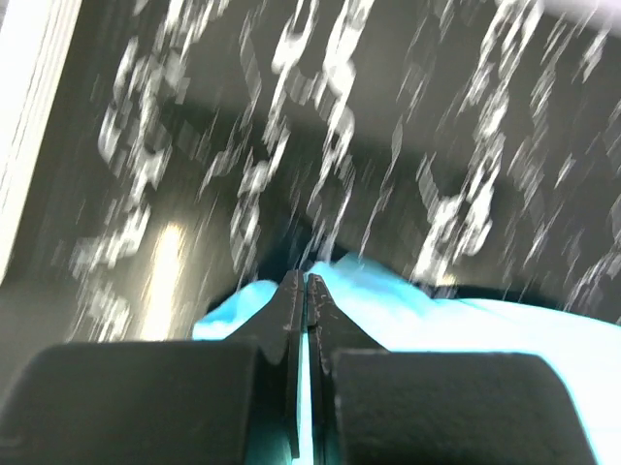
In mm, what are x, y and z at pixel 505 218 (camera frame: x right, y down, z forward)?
(171, -16, 333)

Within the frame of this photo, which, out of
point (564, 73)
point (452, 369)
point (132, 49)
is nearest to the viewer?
point (452, 369)

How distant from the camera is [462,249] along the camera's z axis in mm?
331

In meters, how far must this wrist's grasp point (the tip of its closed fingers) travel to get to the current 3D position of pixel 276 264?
0.167

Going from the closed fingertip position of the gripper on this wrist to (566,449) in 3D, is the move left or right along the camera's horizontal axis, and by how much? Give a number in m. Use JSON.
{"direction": "right", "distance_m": 0.021}

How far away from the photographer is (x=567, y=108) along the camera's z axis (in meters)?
0.326

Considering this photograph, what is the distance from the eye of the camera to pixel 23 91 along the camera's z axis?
26.8 centimetres

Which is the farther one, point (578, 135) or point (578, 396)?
point (578, 396)

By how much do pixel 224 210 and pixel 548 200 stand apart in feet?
0.932

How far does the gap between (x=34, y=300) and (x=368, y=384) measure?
34.7 cm

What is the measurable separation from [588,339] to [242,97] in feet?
1.248

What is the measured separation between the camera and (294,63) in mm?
294

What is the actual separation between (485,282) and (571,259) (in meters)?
0.086

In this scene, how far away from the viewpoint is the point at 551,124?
32.7cm

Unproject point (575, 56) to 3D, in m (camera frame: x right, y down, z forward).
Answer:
(0.227, -0.155, 0.321)

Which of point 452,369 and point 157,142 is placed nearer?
point 452,369

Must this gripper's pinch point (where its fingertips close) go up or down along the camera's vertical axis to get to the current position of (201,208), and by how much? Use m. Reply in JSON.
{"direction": "up", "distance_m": 0.041}

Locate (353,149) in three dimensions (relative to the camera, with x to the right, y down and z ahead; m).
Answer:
(0.034, -0.071, 0.309)

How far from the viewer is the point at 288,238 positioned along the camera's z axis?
0.312 meters

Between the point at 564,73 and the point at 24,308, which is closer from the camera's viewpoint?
the point at 24,308

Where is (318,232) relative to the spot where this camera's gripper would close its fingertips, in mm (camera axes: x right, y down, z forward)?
(8, -23, 165)

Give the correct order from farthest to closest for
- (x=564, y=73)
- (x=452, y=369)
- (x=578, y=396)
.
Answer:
1. (x=578, y=396)
2. (x=564, y=73)
3. (x=452, y=369)

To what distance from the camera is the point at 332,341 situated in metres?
0.082

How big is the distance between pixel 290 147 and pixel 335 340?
0.240m

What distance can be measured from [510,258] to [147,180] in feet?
1.037

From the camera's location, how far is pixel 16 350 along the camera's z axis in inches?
11.71

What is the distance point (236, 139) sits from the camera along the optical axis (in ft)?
0.974
